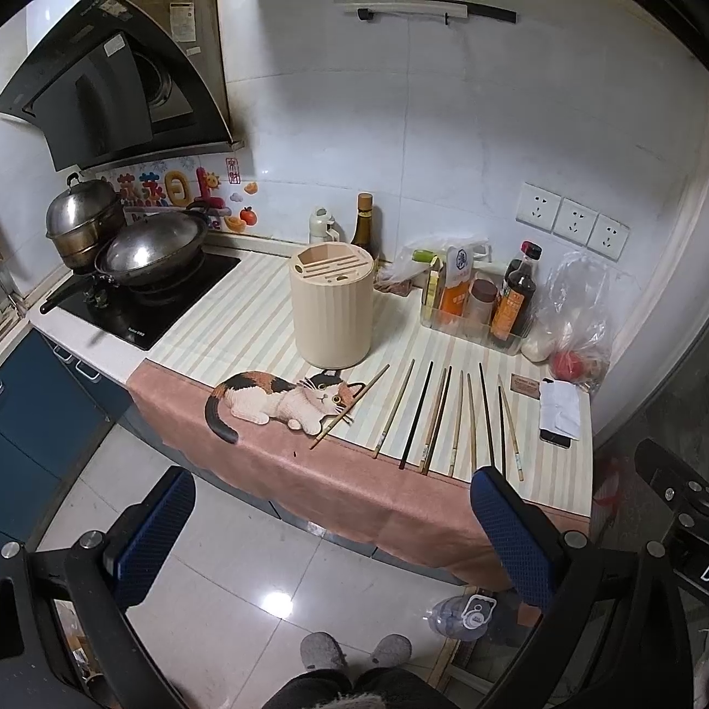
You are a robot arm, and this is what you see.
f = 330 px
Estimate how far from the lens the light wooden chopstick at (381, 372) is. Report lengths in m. Somewhere near 0.641 m.
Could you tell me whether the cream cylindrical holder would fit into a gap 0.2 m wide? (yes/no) yes
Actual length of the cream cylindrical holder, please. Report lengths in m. Around 0.237 m, longest side.
